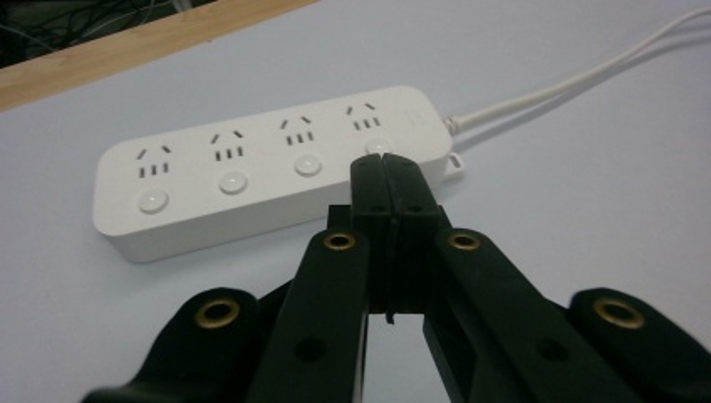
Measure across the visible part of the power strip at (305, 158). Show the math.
True size: about 20.1 cm
Endpoints: (95, 212), (443, 124)
Size in the image = sqrt((443 - 95)^2 + (212 - 124)^2) = 359 px
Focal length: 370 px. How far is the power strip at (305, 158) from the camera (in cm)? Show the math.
Depth = focal length * true size / size in the image = 370 * 20.1 / 359 = 20.7 cm
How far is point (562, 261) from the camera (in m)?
0.21
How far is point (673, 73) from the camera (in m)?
0.30
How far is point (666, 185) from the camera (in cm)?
23.8
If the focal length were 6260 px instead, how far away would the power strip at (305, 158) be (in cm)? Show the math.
Depth = focal length * true size / size in the image = 6260 * 20.1 / 359 = 350.5 cm
